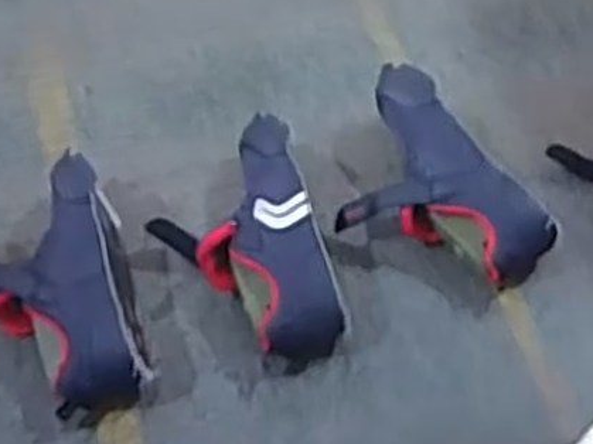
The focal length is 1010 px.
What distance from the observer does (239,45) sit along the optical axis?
1.081 metres

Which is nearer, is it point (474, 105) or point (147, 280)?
point (147, 280)

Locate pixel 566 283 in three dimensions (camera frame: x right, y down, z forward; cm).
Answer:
(24.9, 5.7, 92.7)

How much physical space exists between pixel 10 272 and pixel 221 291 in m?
0.181

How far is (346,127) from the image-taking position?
3.357 ft

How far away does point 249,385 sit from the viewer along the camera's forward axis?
85.9 centimetres

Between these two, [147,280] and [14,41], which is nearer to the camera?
[147,280]

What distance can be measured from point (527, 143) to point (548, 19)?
0.644 ft

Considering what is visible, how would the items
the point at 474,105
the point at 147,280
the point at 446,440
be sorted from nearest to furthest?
the point at 446,440 → the point at 147,280 → the point at 474,105

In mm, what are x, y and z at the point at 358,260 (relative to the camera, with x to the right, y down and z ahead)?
(58, 36, 936)

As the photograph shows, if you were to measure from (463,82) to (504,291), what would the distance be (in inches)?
10.42

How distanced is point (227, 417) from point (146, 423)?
6.7 centimetres

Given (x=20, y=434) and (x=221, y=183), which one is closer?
(x=20, y=434)

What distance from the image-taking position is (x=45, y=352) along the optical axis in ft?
2.774

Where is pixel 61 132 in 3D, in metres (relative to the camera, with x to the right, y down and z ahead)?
(-0.234, -0.090, 1.018)

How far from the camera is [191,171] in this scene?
0.991m

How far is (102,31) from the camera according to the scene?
1.097m

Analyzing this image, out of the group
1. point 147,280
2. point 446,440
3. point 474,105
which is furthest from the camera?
point 474,105

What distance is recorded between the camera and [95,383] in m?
0.823

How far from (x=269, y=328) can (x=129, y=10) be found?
45.9 centimetres

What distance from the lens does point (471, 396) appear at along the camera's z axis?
849 millimetres

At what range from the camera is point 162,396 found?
2.801 ft

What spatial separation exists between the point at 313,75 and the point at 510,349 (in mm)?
366
